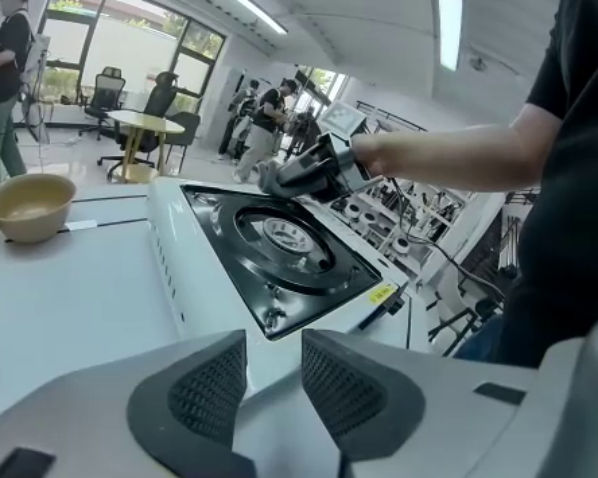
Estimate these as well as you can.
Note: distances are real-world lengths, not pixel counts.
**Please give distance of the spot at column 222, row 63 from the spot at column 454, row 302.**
Approximately 5.70 m

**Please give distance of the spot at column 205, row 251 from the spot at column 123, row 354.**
Approximately 0.12 m

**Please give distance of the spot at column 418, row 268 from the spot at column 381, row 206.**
Approximately 1.25 m

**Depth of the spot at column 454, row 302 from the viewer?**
Approximately 1.45 m

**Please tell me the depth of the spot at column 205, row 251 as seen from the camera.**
Approximately 0.16 m

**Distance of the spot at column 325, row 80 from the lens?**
Approximately 5.18 m

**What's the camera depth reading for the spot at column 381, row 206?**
Approximately 3.37 m

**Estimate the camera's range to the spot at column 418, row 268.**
Approximately 3.33 m

